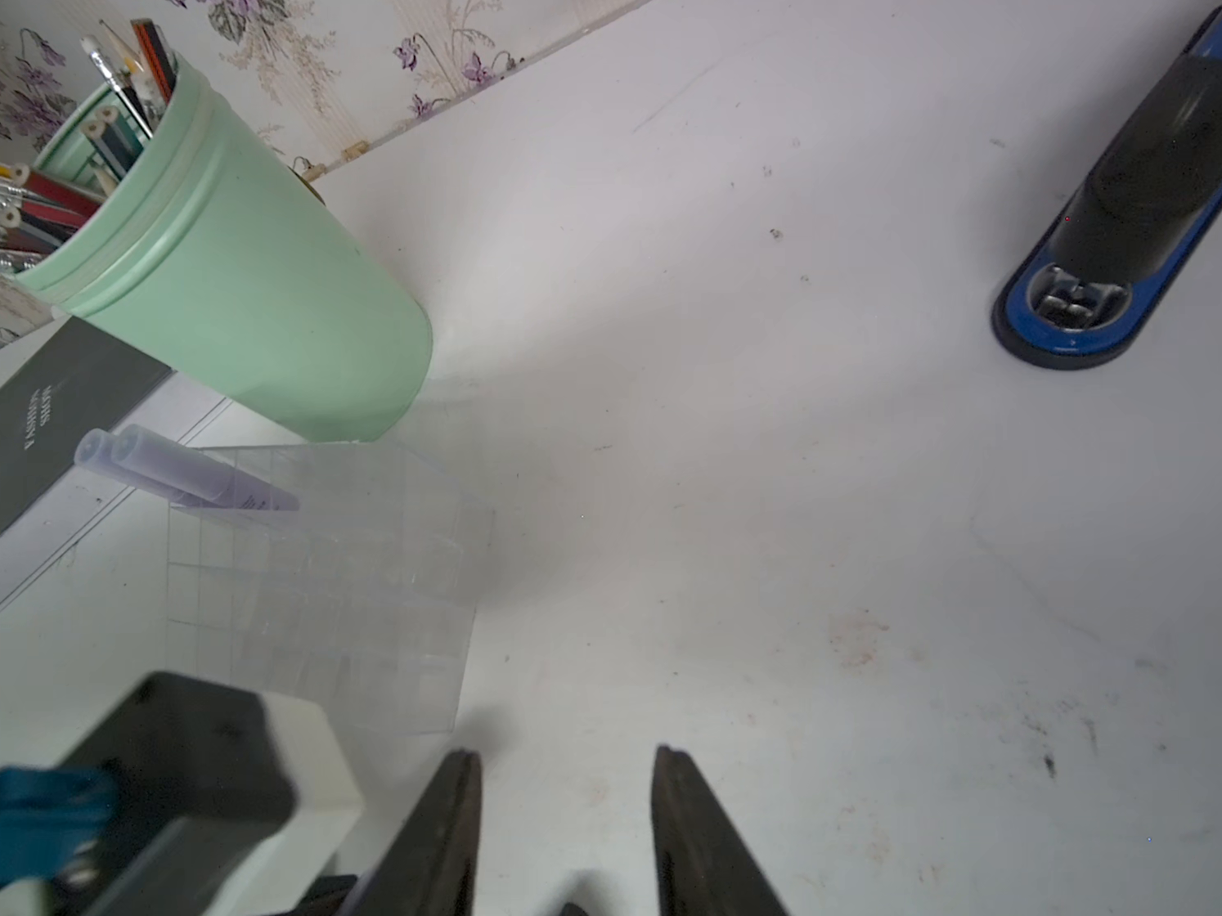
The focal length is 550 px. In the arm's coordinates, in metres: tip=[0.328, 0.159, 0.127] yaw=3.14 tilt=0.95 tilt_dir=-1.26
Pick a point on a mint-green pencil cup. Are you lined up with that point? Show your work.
Mint-green pencil cup: at (215, 267)
Going straight down, the gripper lands at: (693, 755)
Offset right in the image ≈ -0.149 m
Offset up in the image ≈ 0.162 m
Image right, in the arm's axes = (cos(yaw), sin(yaw)) = (cos(3.14), sin(3.14)) = (-1.000, 0.002)
Image up, in the arm's axes = (-sin(yaw), cos(yaw)) = (-0.002, -1.000)
Move = offset right × image right + offset up × image up = -0.149 × (-1.000, 0.002) + 0.162 × (-0.002, -1.000) = (0.149, -0.162) m
Target = tip + move = (0.328, 0.159) + (0.149, -0.162) = (0.477, -0.003) m
Distance to move = √(0.149² + (-0.162)²) = 0.220 m
Lined up (within 0.02 m)? 0.220 ≥ 0.02, so no
